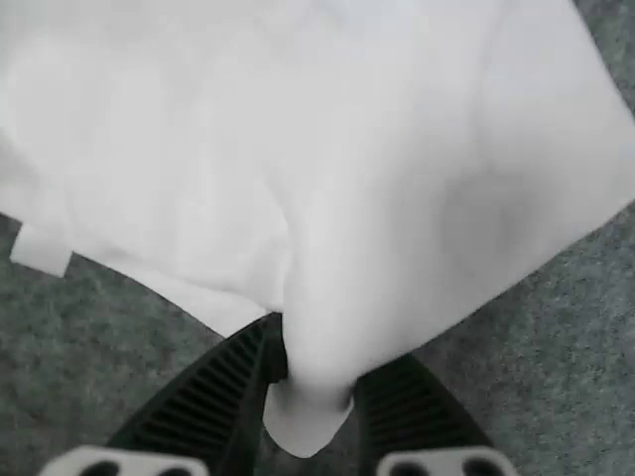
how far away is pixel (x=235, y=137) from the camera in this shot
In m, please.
0.132m from the camera.
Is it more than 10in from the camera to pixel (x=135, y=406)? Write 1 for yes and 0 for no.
0
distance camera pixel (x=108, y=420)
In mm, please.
181mm, roughly.
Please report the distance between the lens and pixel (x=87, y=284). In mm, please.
The camera is 155mm from pixel (x=87, y=284).
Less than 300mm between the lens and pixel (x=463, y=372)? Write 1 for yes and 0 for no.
1
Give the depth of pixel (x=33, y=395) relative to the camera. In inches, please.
I'd estimate 6.7in.
